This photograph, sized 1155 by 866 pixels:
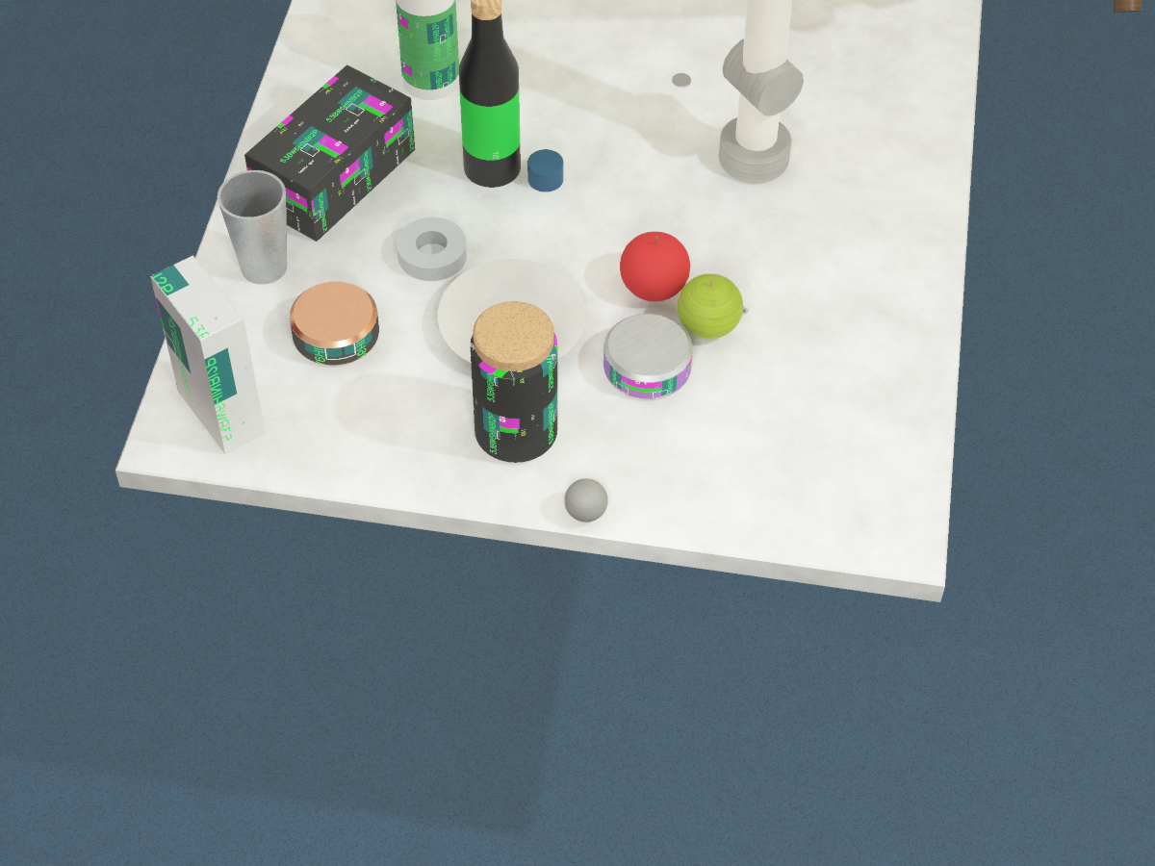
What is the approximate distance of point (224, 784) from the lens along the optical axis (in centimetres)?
240.3

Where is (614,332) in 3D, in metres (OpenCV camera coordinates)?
(0.036, -0.097, 1.936)

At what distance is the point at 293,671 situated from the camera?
8.194ft

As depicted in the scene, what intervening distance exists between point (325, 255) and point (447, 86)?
26.0cm

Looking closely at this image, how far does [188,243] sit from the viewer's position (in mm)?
2929

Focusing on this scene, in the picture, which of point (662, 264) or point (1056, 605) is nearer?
point (662, 264)

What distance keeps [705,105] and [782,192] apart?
0.150m

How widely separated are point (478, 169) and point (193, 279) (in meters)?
0.398

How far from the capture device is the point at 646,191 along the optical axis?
6.885 feet

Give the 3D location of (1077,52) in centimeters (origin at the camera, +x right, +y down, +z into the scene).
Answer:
(79.2, -60.3, 319.1)

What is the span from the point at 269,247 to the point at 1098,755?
118.7cm

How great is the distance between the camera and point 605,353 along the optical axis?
1.924 m

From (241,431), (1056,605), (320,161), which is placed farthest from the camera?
(1056,605)

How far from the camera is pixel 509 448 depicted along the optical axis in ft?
6.105

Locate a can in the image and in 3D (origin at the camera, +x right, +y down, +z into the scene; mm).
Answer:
(648, 356), at (67, -73, 1918)

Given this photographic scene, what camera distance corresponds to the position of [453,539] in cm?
261.9

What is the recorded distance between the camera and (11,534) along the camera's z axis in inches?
103.07

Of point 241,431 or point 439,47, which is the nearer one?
point 241,431
